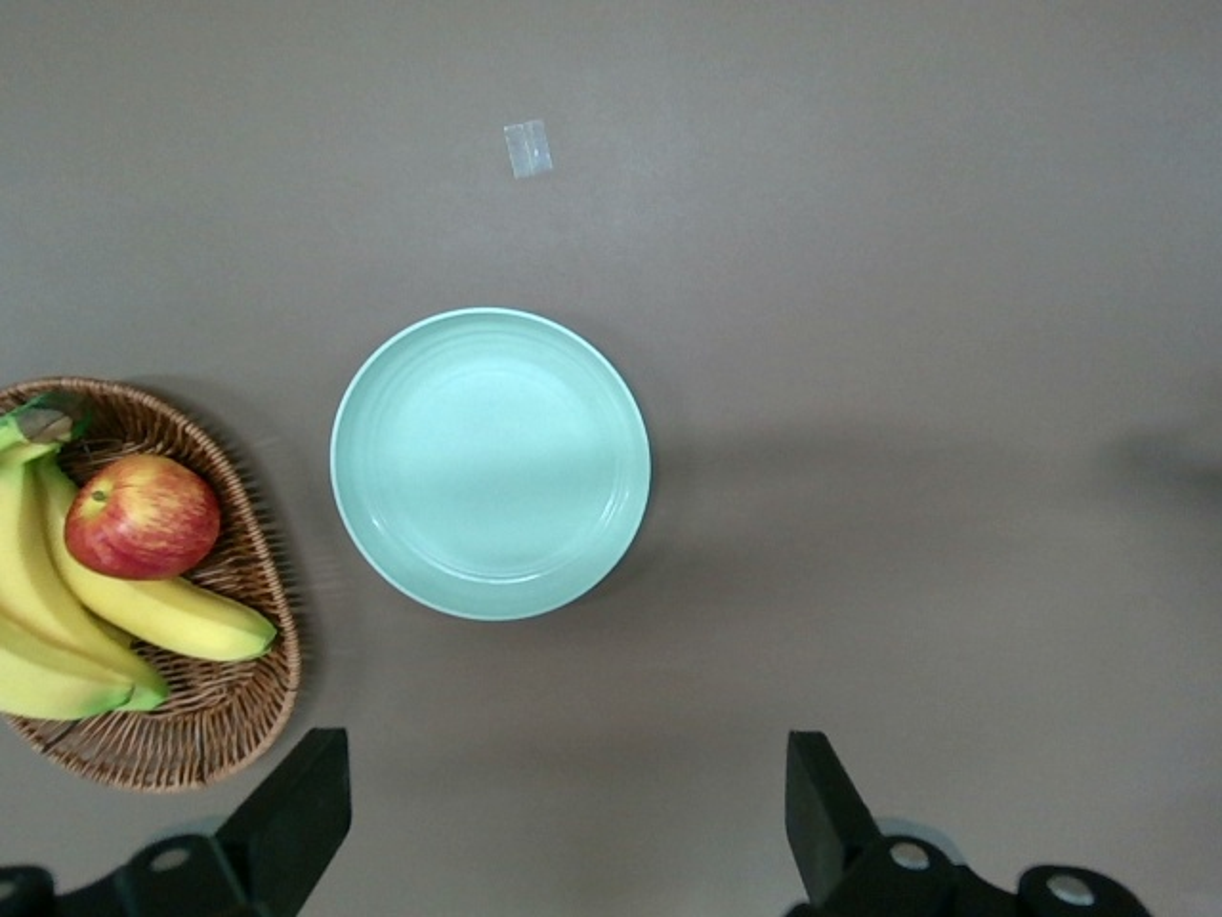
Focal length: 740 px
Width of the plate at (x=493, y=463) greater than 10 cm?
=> Yes.
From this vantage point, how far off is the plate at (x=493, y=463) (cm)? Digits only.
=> 47.9
